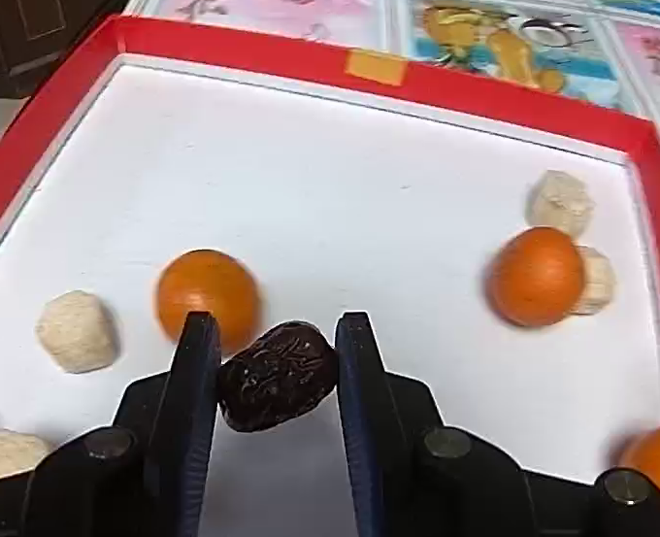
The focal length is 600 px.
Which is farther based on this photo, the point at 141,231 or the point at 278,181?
the point at 278,181

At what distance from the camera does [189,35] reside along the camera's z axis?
24.2cm

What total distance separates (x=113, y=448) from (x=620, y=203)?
0.742 feet

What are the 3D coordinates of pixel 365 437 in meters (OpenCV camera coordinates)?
(0.006, 0.026, 0.089)

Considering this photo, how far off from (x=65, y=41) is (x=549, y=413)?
1459 mm

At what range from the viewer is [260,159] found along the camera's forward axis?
0.228 metres

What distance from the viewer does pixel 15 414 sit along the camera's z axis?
0.158m

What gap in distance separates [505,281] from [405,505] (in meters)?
0.118

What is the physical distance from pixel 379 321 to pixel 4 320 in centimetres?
12.2

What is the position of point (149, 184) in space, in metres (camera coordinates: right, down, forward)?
(-0.067, -0.030, 0.215)

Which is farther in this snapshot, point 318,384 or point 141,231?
point 141,231

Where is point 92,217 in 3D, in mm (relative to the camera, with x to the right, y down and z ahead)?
(-85, -17, 204)

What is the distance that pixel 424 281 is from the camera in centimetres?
20.3

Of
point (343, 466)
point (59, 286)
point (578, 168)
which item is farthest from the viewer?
point (578, 168)

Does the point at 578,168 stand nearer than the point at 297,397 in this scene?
No

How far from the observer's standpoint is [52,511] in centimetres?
6.6

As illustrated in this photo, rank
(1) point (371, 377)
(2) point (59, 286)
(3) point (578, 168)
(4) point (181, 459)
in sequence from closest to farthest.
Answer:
(4) point (181, 459) → (1) point (371, 377) → (2) point (59, 286) → (3) point (578, 168)

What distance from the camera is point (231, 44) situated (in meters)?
0.242

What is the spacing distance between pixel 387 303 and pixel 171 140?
108mm

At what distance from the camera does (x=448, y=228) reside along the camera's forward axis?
218 millimetres

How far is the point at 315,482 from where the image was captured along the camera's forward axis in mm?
160

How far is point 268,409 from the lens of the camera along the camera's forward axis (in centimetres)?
11.8

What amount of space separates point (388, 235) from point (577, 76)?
0.554ft
